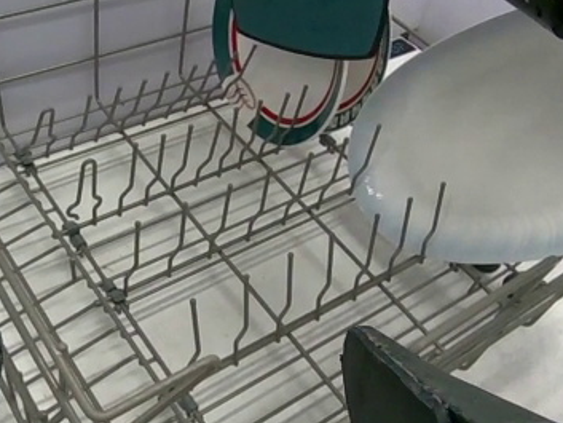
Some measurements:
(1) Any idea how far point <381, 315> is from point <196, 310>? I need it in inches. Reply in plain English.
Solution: Just about 7 inches.
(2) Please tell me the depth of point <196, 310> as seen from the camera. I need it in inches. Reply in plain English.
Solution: Point <196, 310> sits about 22 inches away.
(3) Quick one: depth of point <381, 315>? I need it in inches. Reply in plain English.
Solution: It's about 24 inches away.
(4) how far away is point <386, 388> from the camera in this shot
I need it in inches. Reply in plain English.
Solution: It's 5 inches away.
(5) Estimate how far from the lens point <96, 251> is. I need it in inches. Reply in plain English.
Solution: Its depth is about 22 inches.
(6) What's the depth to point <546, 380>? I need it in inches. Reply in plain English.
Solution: I'd estimate 23 inches.
